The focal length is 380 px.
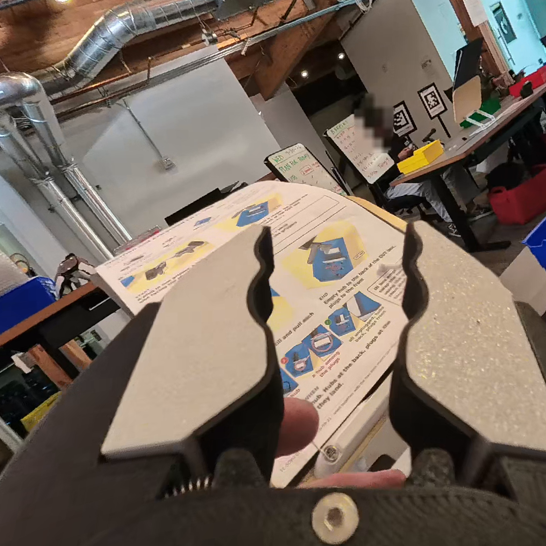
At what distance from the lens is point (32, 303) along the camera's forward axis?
142.6 centimetres

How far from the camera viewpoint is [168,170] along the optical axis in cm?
453.1

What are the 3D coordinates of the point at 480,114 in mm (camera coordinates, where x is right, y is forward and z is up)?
(1528, 2466, 1154)

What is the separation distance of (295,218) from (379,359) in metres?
0.22

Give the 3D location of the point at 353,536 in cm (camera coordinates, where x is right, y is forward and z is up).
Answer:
(1.1, 4.8, -3.3)

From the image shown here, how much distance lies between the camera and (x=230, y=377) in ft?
0.25

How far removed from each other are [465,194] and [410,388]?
3474 millimetres

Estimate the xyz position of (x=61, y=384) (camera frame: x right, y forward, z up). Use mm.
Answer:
(-1136, 2391, -614)

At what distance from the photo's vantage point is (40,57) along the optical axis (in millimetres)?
3605

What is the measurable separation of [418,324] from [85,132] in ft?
15.99

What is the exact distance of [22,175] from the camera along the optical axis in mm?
4006

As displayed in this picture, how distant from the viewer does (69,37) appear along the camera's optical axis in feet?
12.05

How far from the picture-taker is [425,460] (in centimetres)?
5.6

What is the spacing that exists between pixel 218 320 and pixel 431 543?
0.191 ft

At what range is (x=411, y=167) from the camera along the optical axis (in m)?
2.58

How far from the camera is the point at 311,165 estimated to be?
1617mm
